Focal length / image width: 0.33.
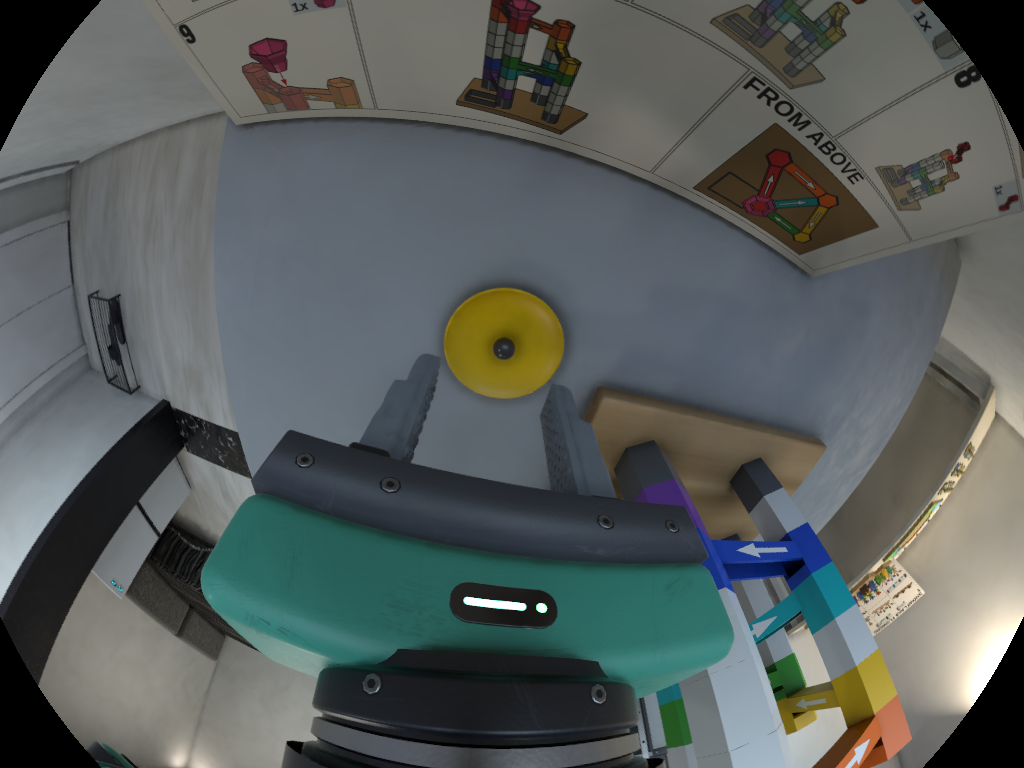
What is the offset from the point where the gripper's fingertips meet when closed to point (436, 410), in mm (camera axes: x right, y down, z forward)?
(-43, 17, 68)

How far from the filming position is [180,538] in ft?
4.940

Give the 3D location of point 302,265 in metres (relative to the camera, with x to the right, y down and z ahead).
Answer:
(-0.133, -0.075, 0.178)

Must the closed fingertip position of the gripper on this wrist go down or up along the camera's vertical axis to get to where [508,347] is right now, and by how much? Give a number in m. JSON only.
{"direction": "up", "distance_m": 0.022}

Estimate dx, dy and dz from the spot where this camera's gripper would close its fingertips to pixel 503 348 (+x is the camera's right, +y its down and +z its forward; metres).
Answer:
(0.005, -0.022, 0.027)

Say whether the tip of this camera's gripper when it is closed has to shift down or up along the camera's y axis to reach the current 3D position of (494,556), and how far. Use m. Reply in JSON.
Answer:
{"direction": "down", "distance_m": 0.032}

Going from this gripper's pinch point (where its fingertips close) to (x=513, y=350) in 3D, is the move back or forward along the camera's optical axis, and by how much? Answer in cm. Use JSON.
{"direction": "forward", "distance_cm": 3.0}

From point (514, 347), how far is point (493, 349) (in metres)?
0.012

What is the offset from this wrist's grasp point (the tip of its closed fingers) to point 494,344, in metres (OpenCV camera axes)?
(-0.001, -0.024, 0.030)

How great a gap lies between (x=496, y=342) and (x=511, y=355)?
11mm

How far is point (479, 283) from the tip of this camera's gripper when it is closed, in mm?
66

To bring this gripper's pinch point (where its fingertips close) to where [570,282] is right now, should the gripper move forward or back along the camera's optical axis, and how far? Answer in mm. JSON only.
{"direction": "forward", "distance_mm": 26}

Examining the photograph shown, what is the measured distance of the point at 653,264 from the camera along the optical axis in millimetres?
184

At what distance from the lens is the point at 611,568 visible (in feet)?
0.204

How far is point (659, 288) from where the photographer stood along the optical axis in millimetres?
192

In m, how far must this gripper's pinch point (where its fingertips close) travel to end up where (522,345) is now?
0.051

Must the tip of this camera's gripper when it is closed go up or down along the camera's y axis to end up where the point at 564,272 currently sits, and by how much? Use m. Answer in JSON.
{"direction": "up", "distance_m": 0.066}

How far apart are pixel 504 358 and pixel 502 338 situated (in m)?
0.012

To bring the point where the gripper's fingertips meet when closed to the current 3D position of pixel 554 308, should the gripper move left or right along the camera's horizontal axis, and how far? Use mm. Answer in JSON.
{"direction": "right", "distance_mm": 35}

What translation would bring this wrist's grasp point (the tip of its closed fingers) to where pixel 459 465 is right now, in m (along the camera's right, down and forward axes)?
(-0.032, 0.062, 0.094)
